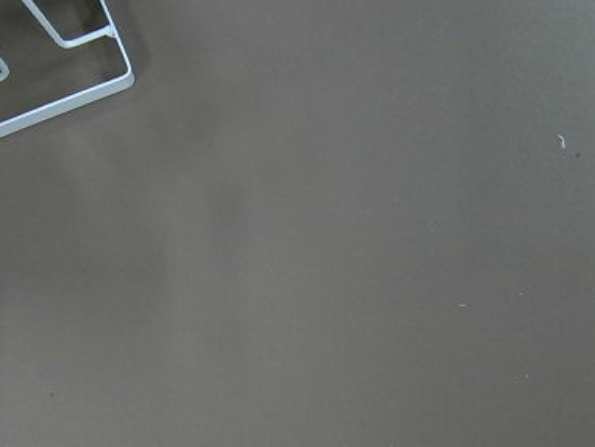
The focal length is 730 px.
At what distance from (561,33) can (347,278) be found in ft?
0.589

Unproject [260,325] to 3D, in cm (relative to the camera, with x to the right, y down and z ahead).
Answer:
(-1.9, 5.2, 36.6)

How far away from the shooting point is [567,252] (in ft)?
1.282

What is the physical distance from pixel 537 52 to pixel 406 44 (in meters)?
0.072

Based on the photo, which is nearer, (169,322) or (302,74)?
(169,322)

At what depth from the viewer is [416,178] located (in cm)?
38.8

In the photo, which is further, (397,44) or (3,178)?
(397,44)

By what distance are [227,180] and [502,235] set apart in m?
0.147

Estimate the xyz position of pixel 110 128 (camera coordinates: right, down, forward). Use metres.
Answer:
(-0.096, -0.048, 0.374)

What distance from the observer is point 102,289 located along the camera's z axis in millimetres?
361

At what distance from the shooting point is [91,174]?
0.370 m

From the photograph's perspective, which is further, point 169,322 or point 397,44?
point 397,44

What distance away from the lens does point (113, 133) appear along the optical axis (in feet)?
1.227

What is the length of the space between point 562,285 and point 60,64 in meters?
0.285

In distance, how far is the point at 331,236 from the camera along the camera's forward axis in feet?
1.240

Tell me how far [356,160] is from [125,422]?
17.9 cm

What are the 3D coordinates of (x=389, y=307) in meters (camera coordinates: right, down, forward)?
(0.048, 0.043, 0.375)

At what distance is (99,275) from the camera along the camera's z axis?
362mm

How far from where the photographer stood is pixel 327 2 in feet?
1.306

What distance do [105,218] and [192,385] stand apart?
0.096m

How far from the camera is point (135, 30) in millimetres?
384
